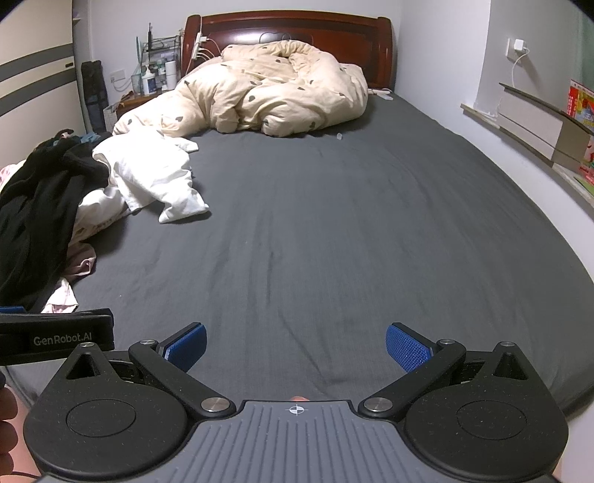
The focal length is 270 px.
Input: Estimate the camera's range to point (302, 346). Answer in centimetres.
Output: The z-distance from the camera to point (302, 346) is 29.1 cm.
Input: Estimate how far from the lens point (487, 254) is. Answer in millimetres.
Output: The estimated depth of point (487, 254) from the camera is 413 mm.
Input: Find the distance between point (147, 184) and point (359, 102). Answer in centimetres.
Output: Between point (147, 184) and point (359, 102), the distance is 78.4 cm.
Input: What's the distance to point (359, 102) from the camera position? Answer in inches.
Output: From the lens, point (359, 102) is about 34.2 in away.
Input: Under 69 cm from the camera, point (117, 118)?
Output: No.
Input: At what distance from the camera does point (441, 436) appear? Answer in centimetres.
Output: In camera coordinates, point (441, 436) has a depth of 4.0 cm.
